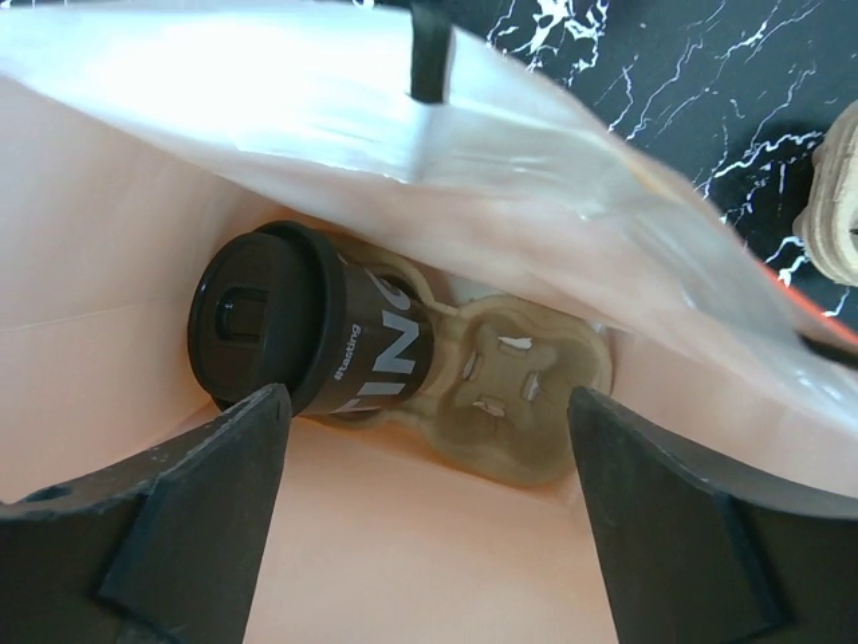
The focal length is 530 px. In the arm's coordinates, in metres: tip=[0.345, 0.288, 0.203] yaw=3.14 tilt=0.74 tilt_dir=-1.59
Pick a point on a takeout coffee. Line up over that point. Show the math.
Takeout coffee: pixel (290, 314)
Going straight down, the gripper lands at: (428, 318)
Offset right in the picture: about -0.056 m
Offset up in the picture: about 0.017 m
Picture right, in the arm's axes = (cos(yaw), sin(yaw)) = (cos(3.14), sin(3.14)) = (-1.000, 0.002)
Picture up, in the arm's axes = (-sin(yaw), cos(yaw)) = (-0.002, -1.000)
Move = offset right * picture right + offset up * picture up = -0.056 * (-1.000, 0.002) + 0.017 * (-0.002, -1.000) = (0.056, -0.017) m
Goal = tip + move = (0.345, 0.288) + (0.056, -0.017) = (0.401, 0.271) m
Length of the move = sqrt(0.056^2 + (-0.017)^2) = 0.059 m
Lined up to begin with (within 0.02 m)? 0.059 >= 0.02, so no
